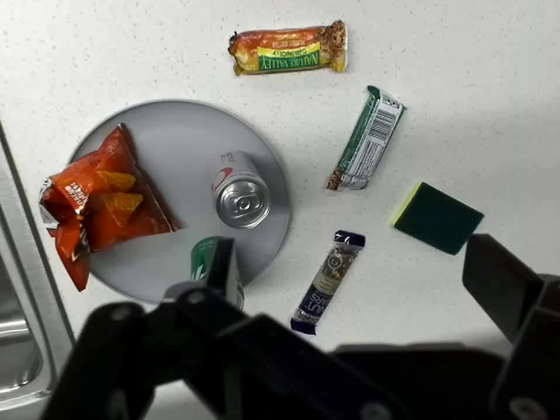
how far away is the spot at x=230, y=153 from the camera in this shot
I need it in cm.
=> 48.8cm.
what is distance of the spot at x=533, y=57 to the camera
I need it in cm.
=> 52.1cm.
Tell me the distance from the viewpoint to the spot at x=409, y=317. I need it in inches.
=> 25.5in.
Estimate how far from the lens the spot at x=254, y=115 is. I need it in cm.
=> 49.1cm.
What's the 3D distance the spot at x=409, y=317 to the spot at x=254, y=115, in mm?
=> 384mm.
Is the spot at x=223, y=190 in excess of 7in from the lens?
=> Yes.
